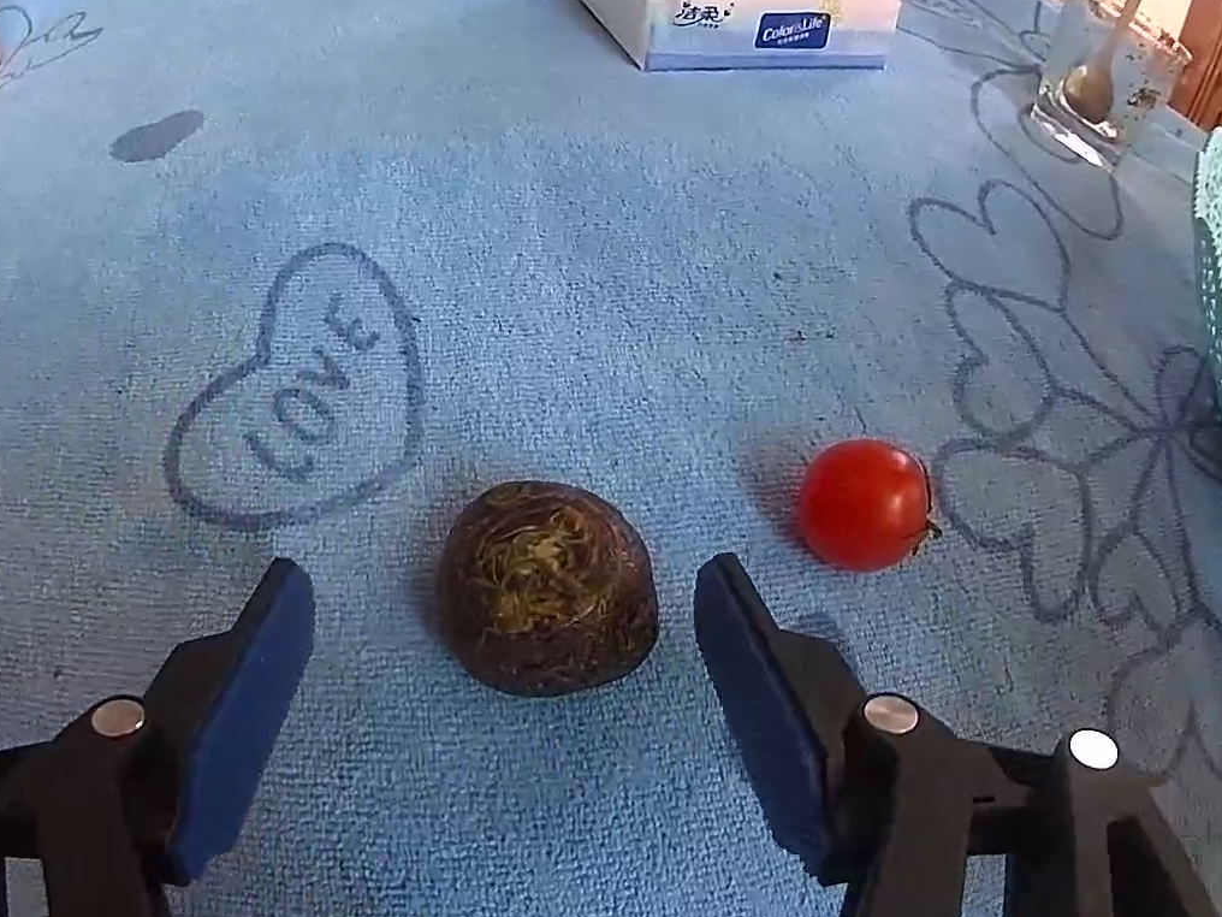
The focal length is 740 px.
(1) Seen from the camera, does reaching the dark brown fruit near (547, 602) from its left put the hand between the small red tomato near (868, 494) and the dark brown fruit near (547, 602)?
Solution: No
(2) In a horizontally mirrored copy of this shot, the dark brown fruit near (547, 602) sits on which side of the small red tomato near (868, 494), left or right?
Solution: Right
(3) The blue heart-patterned cloth near (307, 226) would fall on which page of a book spread, right or left, if the image is printed mirrored?
Solution: Right
(4) Of two statements, 'the blue heart-patterned cloth near (307, 226) is left of the centre' and 'the blue heart-patterned cloth near (307, 226) is right of the centre', which is true, the first or the second?
Solution: The first
